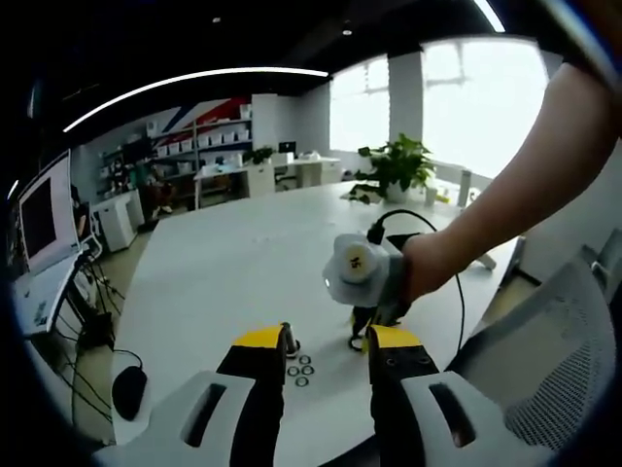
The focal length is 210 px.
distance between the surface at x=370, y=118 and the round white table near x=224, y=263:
11.4 feet.
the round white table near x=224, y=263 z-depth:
1.7 feet.
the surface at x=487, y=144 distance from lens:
5.3 feet.
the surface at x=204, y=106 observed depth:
12.5 feet.
